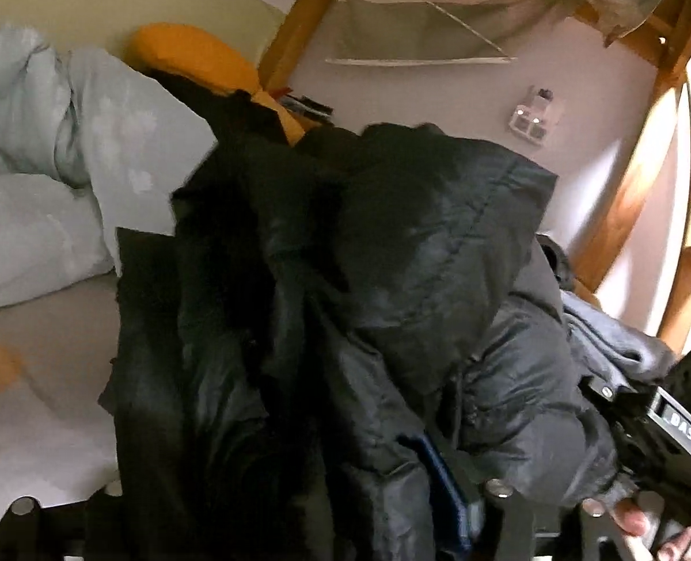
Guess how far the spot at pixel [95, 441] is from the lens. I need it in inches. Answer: The spot at pixel [95, 441] sits about 6.9 in away.
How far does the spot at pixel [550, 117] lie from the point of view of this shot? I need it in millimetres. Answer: It's roughly 644 mm from the lens.
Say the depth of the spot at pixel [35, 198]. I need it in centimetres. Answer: The camera is 24.2 cm from the spot at pixel [35, 198].
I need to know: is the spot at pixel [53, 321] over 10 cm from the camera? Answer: Yes.
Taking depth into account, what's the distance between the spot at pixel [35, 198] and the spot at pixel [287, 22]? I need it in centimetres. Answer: It's about 97.1 cm.
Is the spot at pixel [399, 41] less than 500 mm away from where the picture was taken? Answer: No.
